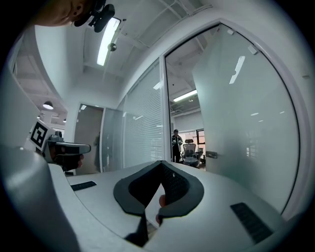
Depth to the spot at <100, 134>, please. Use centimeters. 198.4 centimeters
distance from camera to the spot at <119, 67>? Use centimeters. 200.6 centimeters
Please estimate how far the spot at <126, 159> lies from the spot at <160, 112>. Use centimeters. 104.7 centimeters
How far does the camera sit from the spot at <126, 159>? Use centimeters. 116.4 centimeters
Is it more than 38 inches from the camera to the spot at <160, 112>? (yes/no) no
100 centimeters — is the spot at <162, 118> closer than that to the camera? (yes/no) yes
